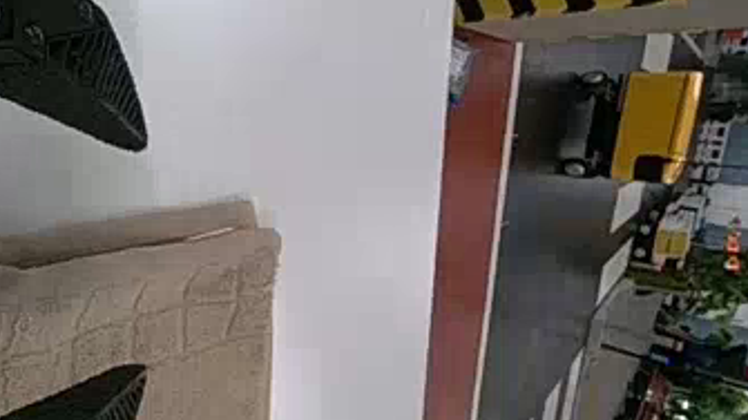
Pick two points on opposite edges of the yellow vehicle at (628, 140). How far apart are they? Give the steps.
Physical size ≈ 69.9 cm
Endpoints: (626, 180), (633, 75)
Apparent size = √((633 - 626)² + (180 - 75)²) = 105 px
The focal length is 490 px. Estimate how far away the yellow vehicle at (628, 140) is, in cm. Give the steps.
Depth = focal length × physical size / apparent size = 490 × 69.9 / 105 = 326.2 cm
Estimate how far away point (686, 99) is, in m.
3.063
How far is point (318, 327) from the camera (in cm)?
37.9
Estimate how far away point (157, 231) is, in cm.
26.1
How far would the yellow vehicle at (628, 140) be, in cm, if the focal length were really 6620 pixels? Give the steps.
Depth = focal length × physical size / apparent size = 6620 × 69.9 / 105 = 4407.0 cm
